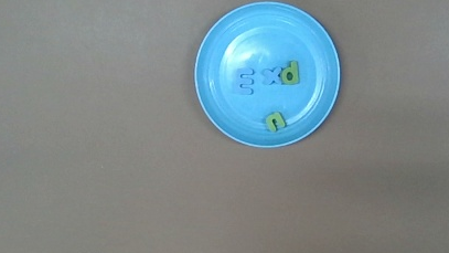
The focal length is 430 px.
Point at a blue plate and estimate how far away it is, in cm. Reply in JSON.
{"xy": [222, 49], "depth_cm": 59.7}
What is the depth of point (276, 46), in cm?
59.7
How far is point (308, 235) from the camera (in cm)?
64.1
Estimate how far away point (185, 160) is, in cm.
63.3
